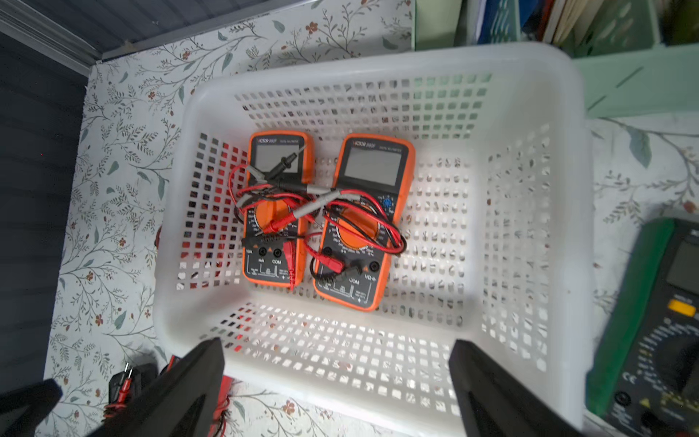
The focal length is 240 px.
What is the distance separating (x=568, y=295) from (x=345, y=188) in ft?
0.639

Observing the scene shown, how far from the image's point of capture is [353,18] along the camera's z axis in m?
0.352

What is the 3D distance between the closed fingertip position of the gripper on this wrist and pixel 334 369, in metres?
0.140

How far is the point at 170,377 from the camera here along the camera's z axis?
0.230 feet

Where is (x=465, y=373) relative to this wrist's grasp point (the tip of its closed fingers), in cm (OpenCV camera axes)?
(4.7, 0.5, -0.3)

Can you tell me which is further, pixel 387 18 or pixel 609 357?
pixel 387 18

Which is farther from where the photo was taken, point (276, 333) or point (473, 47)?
point (276, 333)

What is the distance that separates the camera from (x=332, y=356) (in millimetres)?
228

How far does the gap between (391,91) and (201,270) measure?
0.277m

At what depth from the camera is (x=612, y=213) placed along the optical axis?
0.784 feet

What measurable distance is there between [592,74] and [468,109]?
8.7cm

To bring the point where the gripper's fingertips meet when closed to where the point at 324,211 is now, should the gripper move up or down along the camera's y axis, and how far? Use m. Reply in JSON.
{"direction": "up", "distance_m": 0.054}

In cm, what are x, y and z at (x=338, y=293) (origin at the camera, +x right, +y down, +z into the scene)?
(-0.1, 8.0, 26.4)

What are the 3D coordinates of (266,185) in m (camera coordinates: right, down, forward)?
(-0.083, -0.031, 0.284)

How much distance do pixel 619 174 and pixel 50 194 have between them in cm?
87.9

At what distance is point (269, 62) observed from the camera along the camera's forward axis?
0.383m

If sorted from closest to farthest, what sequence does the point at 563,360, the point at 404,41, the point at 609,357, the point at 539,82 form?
the point at 563,360 → the point at 539,82 → the point at 609,357 → the point at 404,41

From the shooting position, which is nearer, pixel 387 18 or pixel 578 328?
pixel 578 328

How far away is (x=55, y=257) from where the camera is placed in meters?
0.484

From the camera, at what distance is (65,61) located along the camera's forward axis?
0.493 meters

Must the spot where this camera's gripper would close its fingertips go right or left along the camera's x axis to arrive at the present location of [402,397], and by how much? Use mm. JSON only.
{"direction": "right", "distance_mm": 48}

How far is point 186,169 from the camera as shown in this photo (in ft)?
0.894

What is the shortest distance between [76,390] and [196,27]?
61.5 cm

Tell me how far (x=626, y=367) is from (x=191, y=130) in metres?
0.470

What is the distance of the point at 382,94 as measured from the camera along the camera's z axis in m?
0.228

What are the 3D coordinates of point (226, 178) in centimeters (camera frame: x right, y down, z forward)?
(-14.1, -4.2, 30.9)

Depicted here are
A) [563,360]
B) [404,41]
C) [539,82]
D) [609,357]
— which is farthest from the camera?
[404,41]
